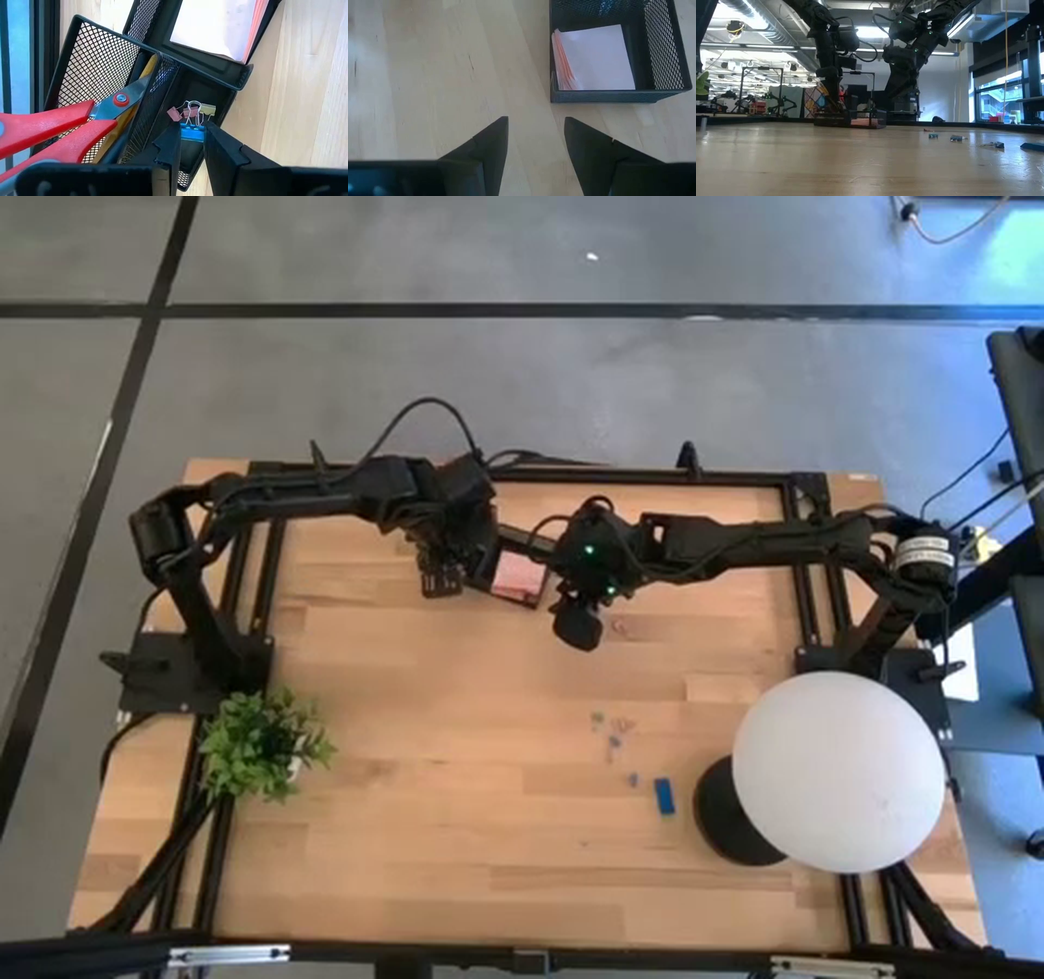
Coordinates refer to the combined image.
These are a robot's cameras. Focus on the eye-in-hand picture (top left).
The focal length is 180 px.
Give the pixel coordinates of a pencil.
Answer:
(142, 73)

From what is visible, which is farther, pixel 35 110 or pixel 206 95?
pixel 35 110

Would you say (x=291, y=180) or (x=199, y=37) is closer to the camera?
(x=291, y=180)

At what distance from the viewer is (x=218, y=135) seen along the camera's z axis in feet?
0.28

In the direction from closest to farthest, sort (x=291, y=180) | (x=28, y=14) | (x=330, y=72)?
(x=291, y=180)
(x=330, y=72)
(x=28, y=14)

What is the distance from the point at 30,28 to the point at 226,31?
0.21 meters

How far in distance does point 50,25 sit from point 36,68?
52 mm

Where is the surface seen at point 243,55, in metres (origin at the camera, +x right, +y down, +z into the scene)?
(0.060, -0.039, 0.154)

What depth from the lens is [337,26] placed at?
149 mm

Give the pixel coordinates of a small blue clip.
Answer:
(191, 133)

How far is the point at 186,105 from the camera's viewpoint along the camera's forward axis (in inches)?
7.01

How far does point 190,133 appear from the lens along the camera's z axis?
3.89 inches

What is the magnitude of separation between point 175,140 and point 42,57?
0.653 ft

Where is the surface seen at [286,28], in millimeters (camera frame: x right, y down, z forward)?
(101, -65, 158)

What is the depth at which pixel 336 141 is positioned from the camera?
0.15 meters

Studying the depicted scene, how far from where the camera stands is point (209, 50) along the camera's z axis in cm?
16.5

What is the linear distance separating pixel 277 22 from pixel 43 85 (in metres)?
0.25

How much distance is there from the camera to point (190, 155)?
0.17 meters

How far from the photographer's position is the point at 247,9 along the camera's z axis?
0.15 meters
